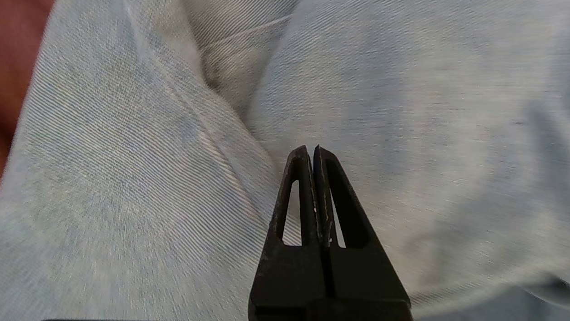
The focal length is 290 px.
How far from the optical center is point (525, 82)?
0.160 meters

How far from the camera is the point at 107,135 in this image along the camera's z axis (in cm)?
14.7

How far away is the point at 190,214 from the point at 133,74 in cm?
7.4

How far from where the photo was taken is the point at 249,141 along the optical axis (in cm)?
14.6

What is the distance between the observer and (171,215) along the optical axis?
0.495ft

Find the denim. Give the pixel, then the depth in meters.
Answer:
[128,179], 0.150 meters

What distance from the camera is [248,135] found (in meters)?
0.147

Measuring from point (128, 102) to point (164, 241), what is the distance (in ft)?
0.237

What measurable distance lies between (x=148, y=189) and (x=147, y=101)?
0.045 m

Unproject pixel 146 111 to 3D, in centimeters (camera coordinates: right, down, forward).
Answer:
(-7.0, -2.5, 14.6)

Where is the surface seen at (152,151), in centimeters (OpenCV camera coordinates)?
(-6.9, -0.5, 15.0)

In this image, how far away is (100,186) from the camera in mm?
147

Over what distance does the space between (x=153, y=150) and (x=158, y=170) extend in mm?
11

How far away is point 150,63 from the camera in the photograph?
0.456 ft

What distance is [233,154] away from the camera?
0.482 feet
